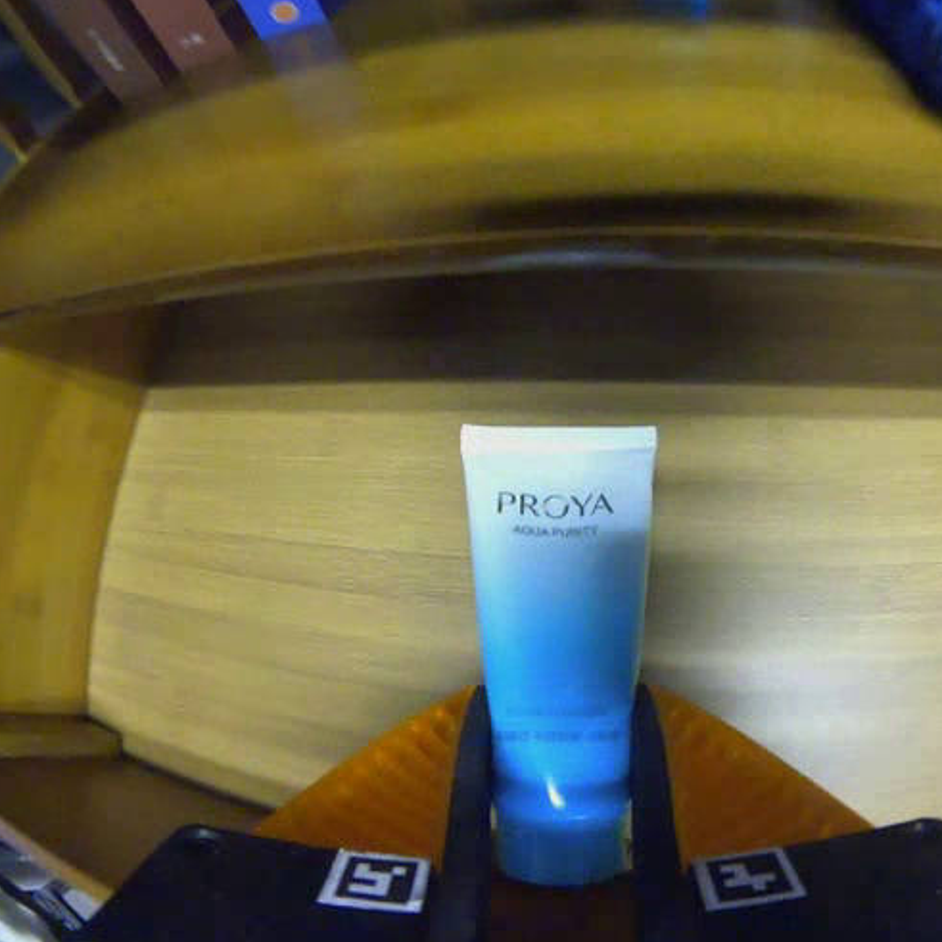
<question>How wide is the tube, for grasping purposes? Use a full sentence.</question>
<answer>A gripper closing on the tube needs an opening of about 0.033 metres.</answer>
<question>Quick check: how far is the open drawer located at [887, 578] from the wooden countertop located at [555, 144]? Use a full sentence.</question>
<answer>The distance separating the open drawer and the wooden countertop is roughly 0.188 metres.</answer>
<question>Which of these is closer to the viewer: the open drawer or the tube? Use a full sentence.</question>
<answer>Between the open drawer and the tube, the lens is nearest to the tube.</answer>
